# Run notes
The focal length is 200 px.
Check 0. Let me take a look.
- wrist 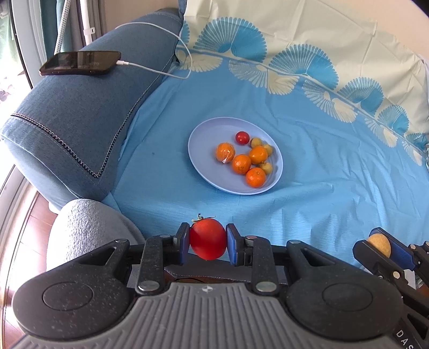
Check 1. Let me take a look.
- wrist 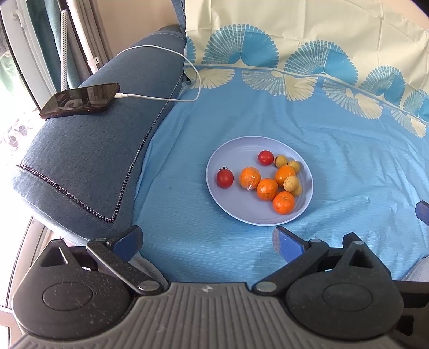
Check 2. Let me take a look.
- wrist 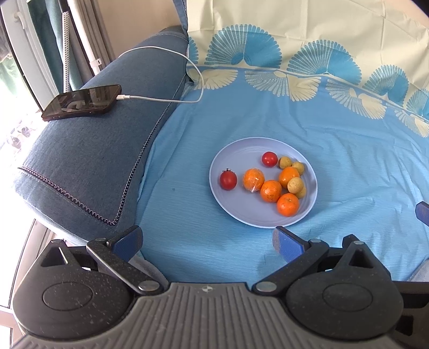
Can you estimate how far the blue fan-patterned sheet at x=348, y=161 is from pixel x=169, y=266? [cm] 42.4
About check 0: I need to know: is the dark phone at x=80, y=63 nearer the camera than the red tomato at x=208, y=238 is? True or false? False
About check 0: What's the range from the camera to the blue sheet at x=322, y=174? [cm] 42.1
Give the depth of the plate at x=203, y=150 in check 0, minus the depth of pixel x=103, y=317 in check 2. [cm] 35.2
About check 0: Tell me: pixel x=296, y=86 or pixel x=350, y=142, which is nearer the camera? pixel x=350, y=142
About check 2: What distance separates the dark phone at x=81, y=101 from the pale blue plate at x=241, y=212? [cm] 33.3
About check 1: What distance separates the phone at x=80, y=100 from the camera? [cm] 27.4
